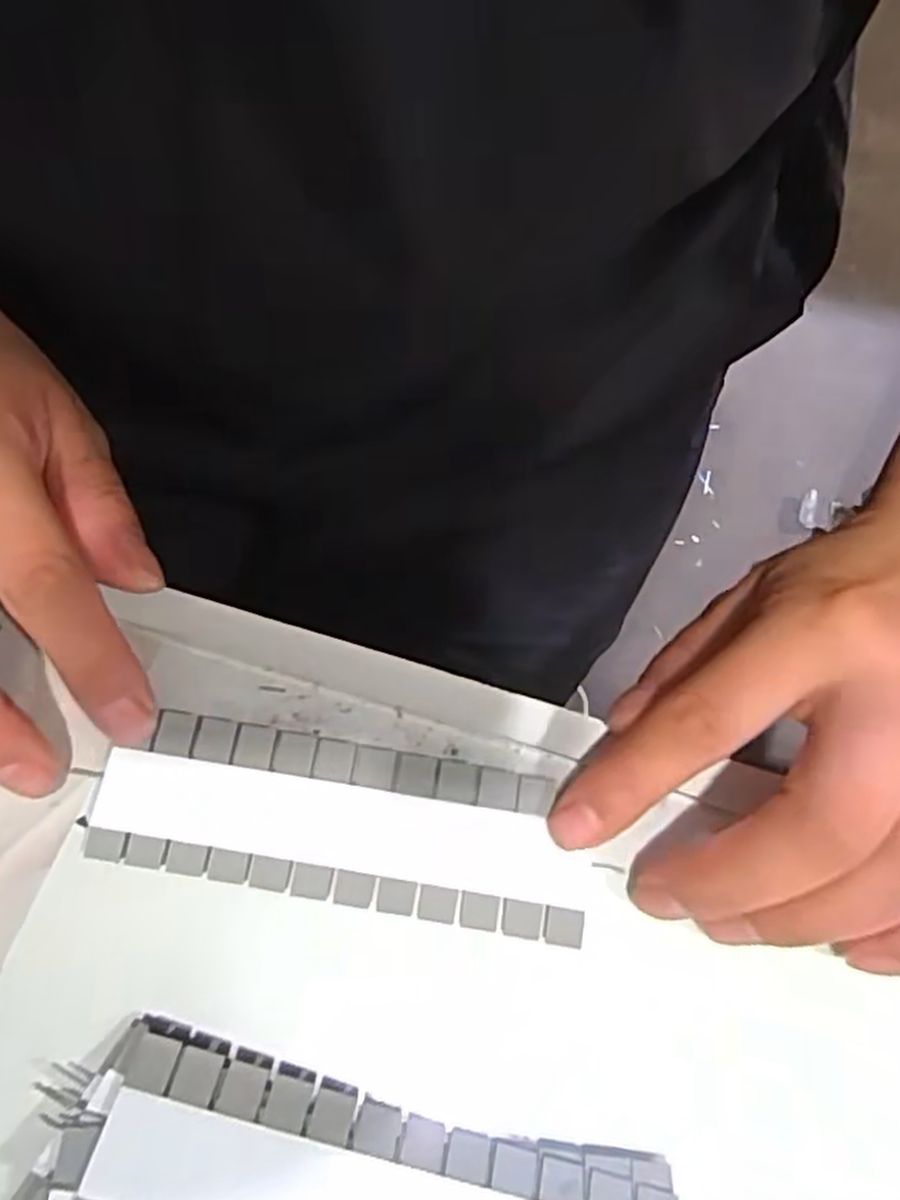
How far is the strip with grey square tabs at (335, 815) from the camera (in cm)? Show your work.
Edge pixels: (91, 811), (582, 902)
Actual size ≈ 12.7 cm
Size in pixels = √((582 - 91)² + (902 - 811)²) = 499 px
Focal length ≈ 810 px
Depth = focal length · actual size / size in pixels = 810 · 12.7 / 499 = 20.6 cm
